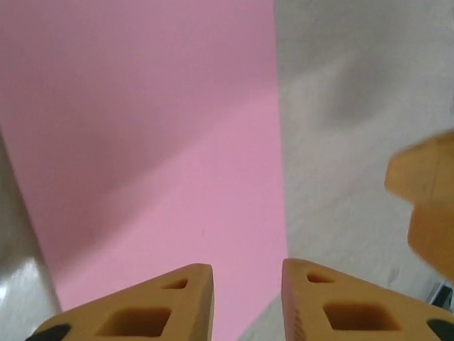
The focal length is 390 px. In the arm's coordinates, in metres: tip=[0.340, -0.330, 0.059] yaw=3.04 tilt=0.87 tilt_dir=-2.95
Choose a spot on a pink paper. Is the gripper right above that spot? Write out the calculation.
Pink paper: pixel (119, 13)
Going straight down, the gripper lands at: (147, 226)
Error right in the image ~ -0.006 m
Error up in the image ~ 0.063 m
Image right, in the arm's axes = (cos(yaw), sin(yaw)) = (cos(3.04), sin(3.04)) = (-0.995, 0.101)
Image up, in the arm's axes = (-sin(yaw), cos(yaw)) = (-0.101, -0.995)
Move = error right * image right + error up * image up = -0.006 * (-0.995, 0.101) + 0.063 * (-0.101, -0.995) = (0.000, -0.063) m
Target = tip + move = (0.340, -0.330) + (0.000, -0.063) = (0.340, -0.393) m
Length of the move = sqrt(0.000**2 + (-0.063)**2) = 0.063 m
Lined up (within 0.02 m)? 0.063 >= 0.02, so no
